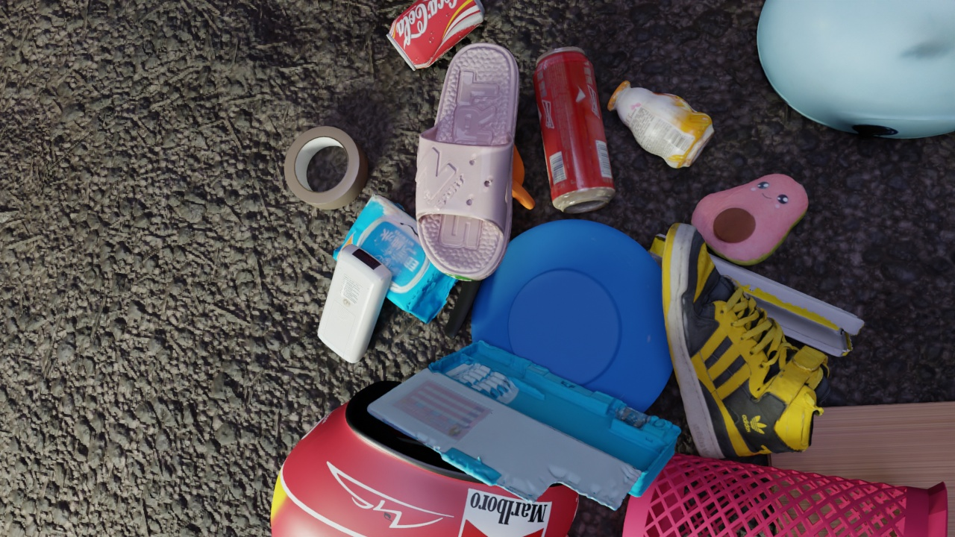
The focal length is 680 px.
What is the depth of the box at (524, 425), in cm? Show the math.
Opposite edges: (407, 379), (651, 484)
Physical span parallel to the image plane ≈ 23.4 cm
Apparent span = √((651 - 407)² + (484 - 379)²) = 266 px
Distance = focal length · physical span / apparent span = 680 · 23.4 / 266 = 59.8 cm
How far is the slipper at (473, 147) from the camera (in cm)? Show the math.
Opposite edges: (474, 43), (459, 280)
Physical span parallel to the image plane ≈ 22.6 cm
Apparent span = √((474 - 459)² + (280 - 43)²) = 237 px
Distance = focal length · physical span / apparent span = 680 · 22.6 / 237 = 64.8 cm
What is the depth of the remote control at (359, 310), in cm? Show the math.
Opposite edges: (369, 254), (333, 351)
Physical span parallel to the image plane ≈ 11.3 cm
Apparent span = √((369 - 333)² + (351 - 254)²) = 103 px
Distance = focal length · physical span / apparent span = 680 · 11.3 / 103 = 74.6 cm
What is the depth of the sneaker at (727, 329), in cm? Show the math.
Opposite edges: (691, 224), (730, 458)
Physical span parallel to the image plane ≈ 21.3 cm
Apparent span = √((730 - 691)² + (458 - 224)²) = 237 px
Distance = focal length · physical span / apparent span = 680 · 21.3 / 237 = 61.1 cm
